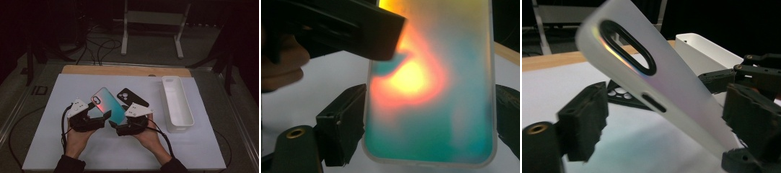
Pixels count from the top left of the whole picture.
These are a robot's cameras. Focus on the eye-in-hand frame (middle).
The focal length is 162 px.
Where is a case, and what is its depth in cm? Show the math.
Location: (429, 89)
Opposite edges: (367, 82), (494, 82)
Apparent size = 494 - 367 = 127 px
True size ~ 6.4 cm
Depth = focal length * true size / apparent size = 162 * 6.4 / 127 = 8.2 cm
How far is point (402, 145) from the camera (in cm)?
8.0
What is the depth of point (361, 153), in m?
0.22
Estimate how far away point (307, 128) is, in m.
0.06
